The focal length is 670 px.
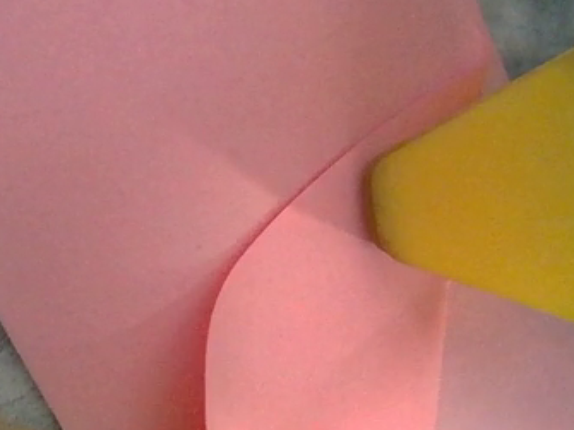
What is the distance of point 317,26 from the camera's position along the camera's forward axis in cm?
10.6

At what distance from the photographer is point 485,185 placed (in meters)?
0.090

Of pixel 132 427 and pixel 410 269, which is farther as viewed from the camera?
pixel 410 269

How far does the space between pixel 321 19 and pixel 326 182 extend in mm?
25

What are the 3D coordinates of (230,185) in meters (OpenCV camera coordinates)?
(-0.008, -0.004, 0.096)

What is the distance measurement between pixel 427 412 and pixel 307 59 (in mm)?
60

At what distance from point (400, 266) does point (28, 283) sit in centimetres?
5.8

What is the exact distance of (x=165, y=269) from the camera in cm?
9.0

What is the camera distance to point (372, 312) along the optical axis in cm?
10.7

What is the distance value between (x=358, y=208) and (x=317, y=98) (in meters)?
0.018

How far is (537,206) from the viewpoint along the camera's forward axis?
0.085 meters

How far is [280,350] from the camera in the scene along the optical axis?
0.098 metres

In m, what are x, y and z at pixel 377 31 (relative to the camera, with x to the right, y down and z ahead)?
(0.014, -0.029, 0.112)

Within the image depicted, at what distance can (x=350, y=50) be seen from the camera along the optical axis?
0.109m

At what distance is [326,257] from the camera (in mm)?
103

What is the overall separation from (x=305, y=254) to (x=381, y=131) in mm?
25

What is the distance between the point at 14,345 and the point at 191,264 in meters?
0.026

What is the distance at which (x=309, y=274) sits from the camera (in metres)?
0.101

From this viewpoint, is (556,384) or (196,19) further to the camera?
(556,384)

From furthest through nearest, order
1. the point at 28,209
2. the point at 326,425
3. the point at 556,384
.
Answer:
the point at 556,384 → the point at 326,425 → the point at 28,209

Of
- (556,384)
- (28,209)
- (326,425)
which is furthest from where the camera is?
(556,384)

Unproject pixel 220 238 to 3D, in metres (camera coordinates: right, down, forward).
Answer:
(-0.010, 0.003, 0.095)
